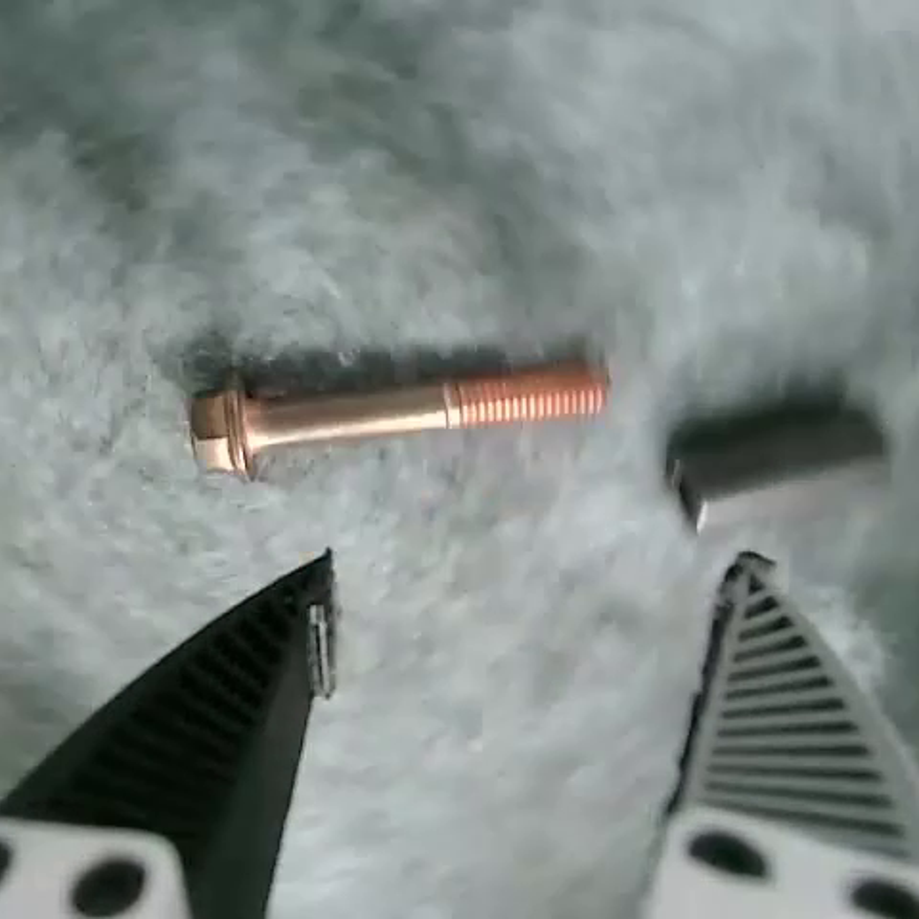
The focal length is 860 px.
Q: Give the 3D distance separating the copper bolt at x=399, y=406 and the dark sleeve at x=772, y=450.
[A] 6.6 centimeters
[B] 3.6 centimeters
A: [A]
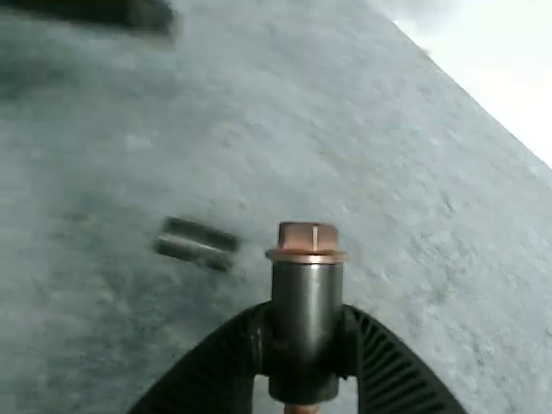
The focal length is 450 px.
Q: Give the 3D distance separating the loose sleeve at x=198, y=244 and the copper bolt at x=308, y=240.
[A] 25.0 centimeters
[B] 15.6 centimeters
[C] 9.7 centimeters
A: [C]
